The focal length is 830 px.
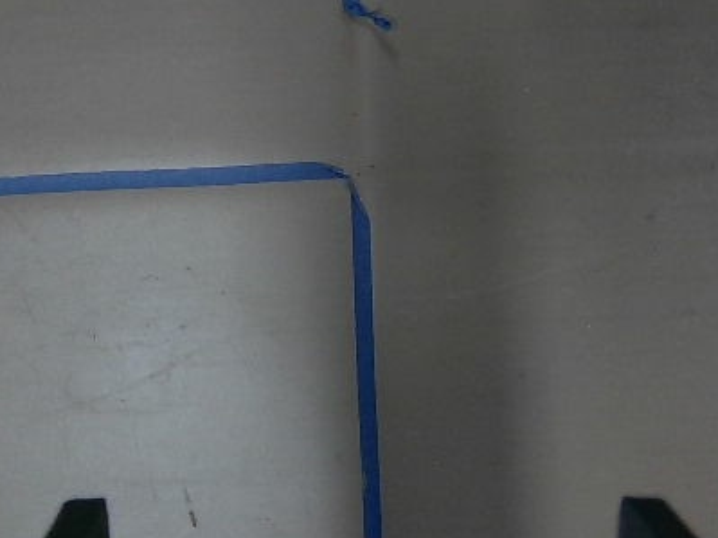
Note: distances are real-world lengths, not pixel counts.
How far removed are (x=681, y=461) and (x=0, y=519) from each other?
0.388 metres

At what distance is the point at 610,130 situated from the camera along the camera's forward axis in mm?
459

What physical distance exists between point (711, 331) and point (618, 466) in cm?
9.2

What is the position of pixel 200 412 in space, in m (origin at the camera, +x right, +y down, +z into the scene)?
(-0.089, 0.081, 0.471)

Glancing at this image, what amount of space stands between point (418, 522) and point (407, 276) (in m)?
0.143

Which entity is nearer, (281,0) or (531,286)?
(281,0)

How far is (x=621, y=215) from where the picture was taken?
1.534ft

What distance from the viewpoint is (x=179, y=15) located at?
434mm

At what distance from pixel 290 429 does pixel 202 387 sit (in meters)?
0.055

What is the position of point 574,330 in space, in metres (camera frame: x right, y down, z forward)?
(0.120, 0.034, 0.477)

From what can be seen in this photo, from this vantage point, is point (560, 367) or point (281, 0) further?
point (560, 367)

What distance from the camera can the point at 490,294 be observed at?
0.470m

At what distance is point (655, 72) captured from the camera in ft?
1.496

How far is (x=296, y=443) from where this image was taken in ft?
1.566

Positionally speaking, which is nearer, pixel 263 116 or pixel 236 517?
pixel 263 116

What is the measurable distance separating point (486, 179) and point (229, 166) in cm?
14.1

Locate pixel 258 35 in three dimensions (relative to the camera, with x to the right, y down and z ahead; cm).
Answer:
(-5.4, -12.6, 43.9)

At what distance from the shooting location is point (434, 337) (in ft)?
1.550

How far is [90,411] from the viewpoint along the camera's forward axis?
46.7 cm

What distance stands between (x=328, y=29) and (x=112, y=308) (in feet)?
0.635

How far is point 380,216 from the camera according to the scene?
459 millimetres
